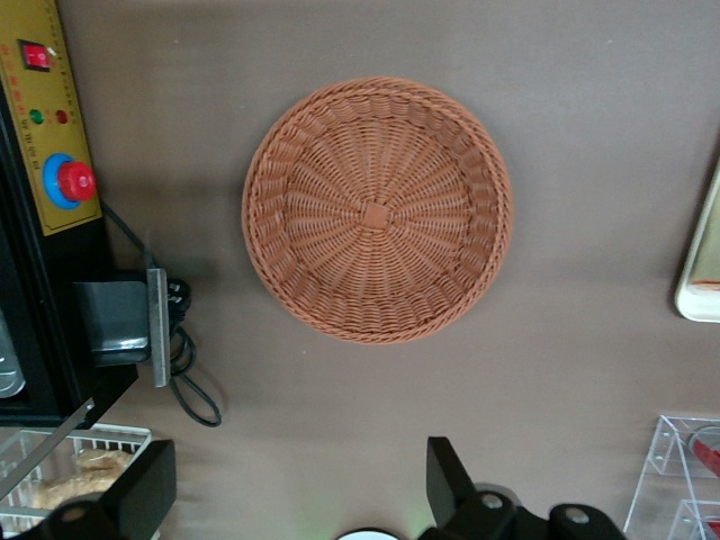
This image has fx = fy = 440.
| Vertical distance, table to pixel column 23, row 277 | 0.142 metres |
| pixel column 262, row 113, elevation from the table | 0.000 metres |
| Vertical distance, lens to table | 0.523 metres |
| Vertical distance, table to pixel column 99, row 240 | 0.022 metres |
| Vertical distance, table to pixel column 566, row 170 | 0.000 metres |
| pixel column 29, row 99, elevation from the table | 0.090 metres |
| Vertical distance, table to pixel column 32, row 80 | 0.077 metres |
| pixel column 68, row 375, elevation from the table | 0.129 metres |
